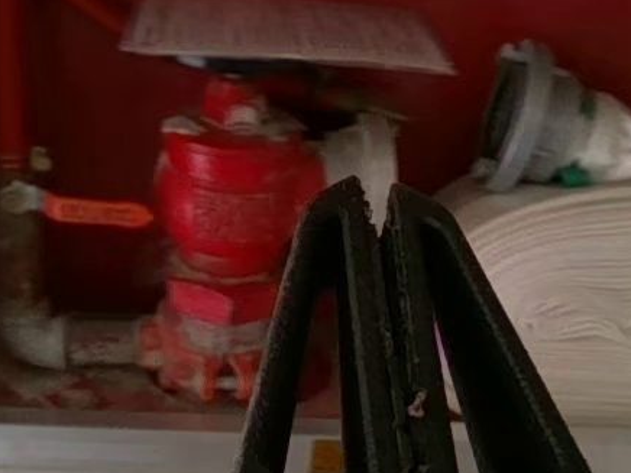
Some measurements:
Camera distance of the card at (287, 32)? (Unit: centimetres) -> Close to 55 centimetres.
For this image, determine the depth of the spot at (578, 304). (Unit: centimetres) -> Roughly 63 centimetres.
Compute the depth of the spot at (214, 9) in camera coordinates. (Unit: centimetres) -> About 58 centimetres from the camera.
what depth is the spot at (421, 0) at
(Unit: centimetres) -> It's 65 centimetres away.
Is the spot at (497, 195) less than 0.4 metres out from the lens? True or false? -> False.
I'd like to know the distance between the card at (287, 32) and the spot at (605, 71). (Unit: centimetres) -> Roughly 27 centimetres in a straight line.
